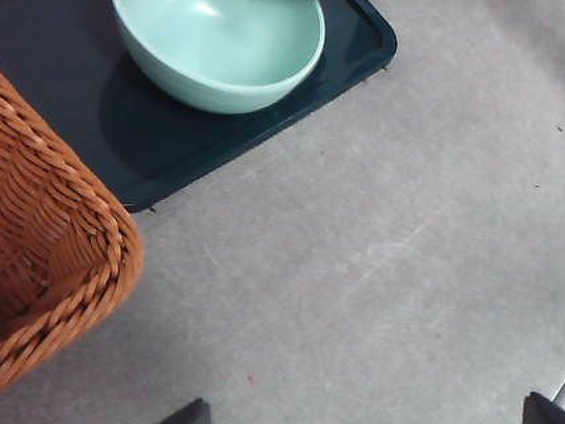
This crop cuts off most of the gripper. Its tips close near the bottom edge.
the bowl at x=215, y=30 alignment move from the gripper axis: left by 0.103 m / up by 0.080 m
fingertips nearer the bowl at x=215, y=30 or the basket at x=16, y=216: the basket
